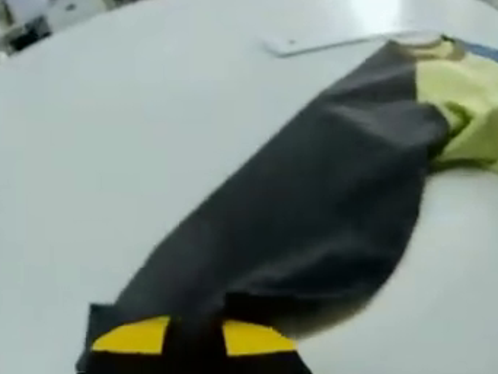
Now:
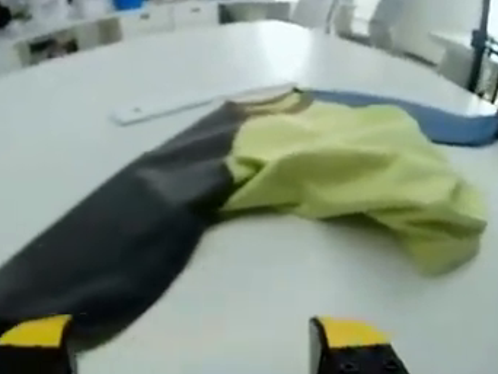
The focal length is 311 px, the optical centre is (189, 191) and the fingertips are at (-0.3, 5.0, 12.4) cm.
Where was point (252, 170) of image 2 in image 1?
[461, 119]
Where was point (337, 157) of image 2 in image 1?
out of view
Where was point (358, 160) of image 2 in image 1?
out of view
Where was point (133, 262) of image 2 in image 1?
[363, 217]
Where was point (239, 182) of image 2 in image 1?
[453, 130]
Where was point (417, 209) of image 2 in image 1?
out of view
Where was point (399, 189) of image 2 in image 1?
out of view
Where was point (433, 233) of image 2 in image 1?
out of view
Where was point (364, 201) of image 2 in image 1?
out of view
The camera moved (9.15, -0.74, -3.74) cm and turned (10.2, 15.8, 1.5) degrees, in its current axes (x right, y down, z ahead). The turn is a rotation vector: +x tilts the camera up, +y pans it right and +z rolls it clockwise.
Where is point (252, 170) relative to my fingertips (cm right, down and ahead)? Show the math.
Match in image 1: (461, 119)
Lens distortion: too large to triangulate
Depth ~ 24.1 cm
Right of the camera = (x - centre x) * depth / focal length = (252 - 189) * 24.1 / 311 = 4.9 cm
Down from the camera = (y - centre y) * depth / focal length = (170 - 191) * 24.1 / 311 = -1.6 cm
Offset = (right, down, depth) - fingertips = (4.9, -1.6, 24.1) - (-0.3, 5.0, 12.4) = (5.2, -6.6, 11.7) cm
Between the fingers? no
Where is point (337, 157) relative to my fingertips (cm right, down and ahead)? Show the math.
Match in image 1: out of view, so can't triangulate
Depth ~ 21.0 cm
Right of the camera ~ 10.9 cm
Down from the camera ~ -2.5 cm
Offset = (right, down, depth) - fingertips = (10.9, -2.5, 21.0) - (-0.3, 5.0, 12.4) = (11.2, -7.5, 8.6) cm
Between the fingers? no
